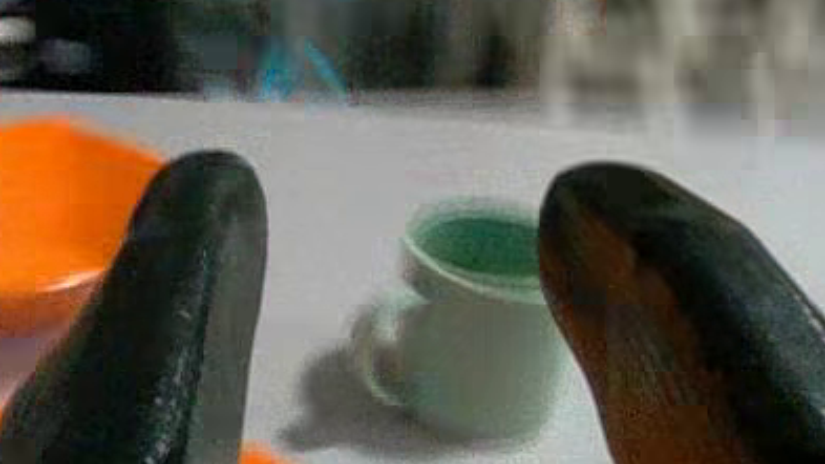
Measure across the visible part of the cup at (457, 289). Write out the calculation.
True span ≈ 10.2 cm
Edges: (457, 202), (457, 435)
Span in the image = 435 − 202 = 233 px
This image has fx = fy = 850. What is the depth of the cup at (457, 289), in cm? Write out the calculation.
Distance = focal length × true span ÷ span in the image = 850 × 10.2 ÷ 233 = 37.2 cm
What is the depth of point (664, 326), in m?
0.072
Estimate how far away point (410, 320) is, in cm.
34.6
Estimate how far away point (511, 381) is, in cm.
34.3
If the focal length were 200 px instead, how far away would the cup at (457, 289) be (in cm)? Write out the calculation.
Distance = focal length × true span ÷ span in the image = 200 × 10.2 ÷ 233 = 8.8 cm
